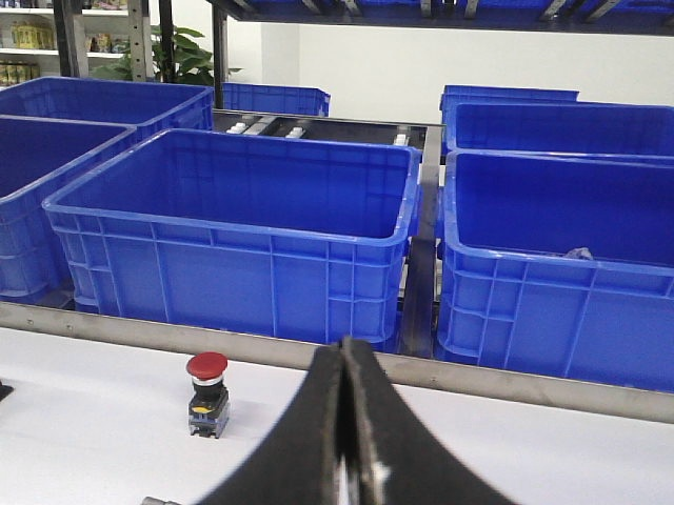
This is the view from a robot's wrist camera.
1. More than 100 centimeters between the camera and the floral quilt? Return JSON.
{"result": null}
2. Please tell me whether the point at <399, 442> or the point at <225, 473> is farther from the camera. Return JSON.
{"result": "point at <225, 473>"}
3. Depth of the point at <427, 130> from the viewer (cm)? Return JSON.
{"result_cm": 142.2}
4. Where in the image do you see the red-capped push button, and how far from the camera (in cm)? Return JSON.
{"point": [207, 395], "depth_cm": 49.6}
